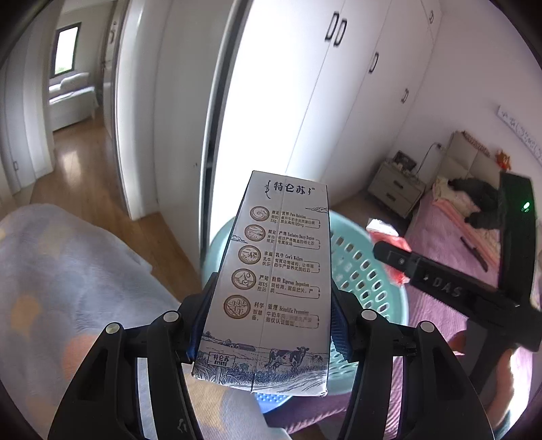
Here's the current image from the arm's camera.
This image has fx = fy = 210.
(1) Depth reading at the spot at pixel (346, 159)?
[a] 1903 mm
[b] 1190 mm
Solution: b
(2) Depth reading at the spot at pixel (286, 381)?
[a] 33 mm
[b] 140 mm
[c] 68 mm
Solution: c
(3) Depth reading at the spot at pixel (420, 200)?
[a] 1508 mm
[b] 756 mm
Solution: a
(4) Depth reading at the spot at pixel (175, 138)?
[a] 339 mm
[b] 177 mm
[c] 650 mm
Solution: c
